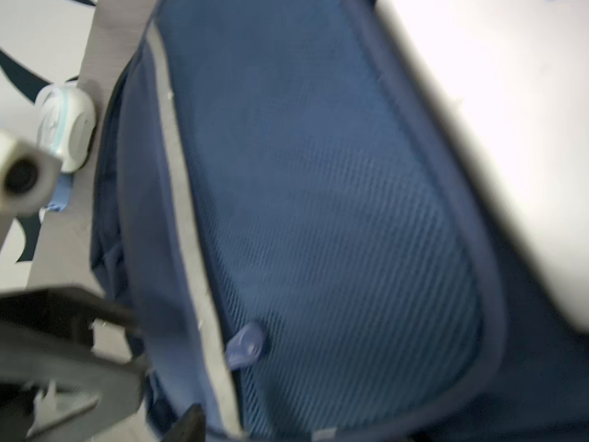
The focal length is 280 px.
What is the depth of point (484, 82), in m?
0.063
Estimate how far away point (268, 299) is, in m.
0.103
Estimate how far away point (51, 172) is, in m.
0.135
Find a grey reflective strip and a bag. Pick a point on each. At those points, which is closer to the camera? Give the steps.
Grey reflective strip: pixel (219, 375), depth ~ 11.5 cm
Bag: pixel (329, 287), depth ~ 8.7 cm
Compare the depths: 8.7 < 11.5
Closer: bag
